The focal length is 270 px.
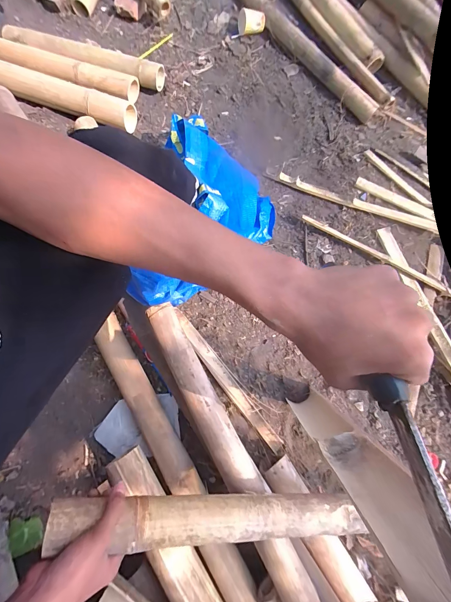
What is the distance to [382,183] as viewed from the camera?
2.591ft

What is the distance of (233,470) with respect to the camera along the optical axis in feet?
1.645

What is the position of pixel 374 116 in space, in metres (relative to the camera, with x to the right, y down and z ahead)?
(0.476, -0.596, 0.837)

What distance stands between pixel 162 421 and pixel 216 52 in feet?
3.752

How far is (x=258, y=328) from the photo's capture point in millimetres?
706

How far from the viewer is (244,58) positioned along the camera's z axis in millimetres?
850

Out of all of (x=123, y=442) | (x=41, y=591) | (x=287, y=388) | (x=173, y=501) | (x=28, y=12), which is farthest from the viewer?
(x=28, y=12)

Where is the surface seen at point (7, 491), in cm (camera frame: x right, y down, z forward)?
(-47.5, 41.0, 58.8)

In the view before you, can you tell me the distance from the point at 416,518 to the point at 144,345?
1.673 feet

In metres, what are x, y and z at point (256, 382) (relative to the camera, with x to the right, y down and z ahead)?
(0.074, 0.197, 0.682)

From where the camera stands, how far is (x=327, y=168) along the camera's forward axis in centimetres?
80.3

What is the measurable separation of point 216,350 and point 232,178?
16.44 inches

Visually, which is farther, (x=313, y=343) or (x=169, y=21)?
(x=169, y=21)

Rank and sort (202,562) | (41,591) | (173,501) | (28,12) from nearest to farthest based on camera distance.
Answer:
(41,591) → (173,501) → (202,562) → (28,12)

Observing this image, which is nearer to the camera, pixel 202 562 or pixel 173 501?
pixel 173 501

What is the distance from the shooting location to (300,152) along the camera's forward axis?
0.811m

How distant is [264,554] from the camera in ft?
1.598

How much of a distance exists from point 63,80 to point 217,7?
2.096ft

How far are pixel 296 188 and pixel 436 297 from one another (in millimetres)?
478

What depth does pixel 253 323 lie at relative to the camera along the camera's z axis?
27.86 inches

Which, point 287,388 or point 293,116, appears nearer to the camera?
point 287,388

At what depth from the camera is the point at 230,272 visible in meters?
0.191

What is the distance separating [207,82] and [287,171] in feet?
1.325
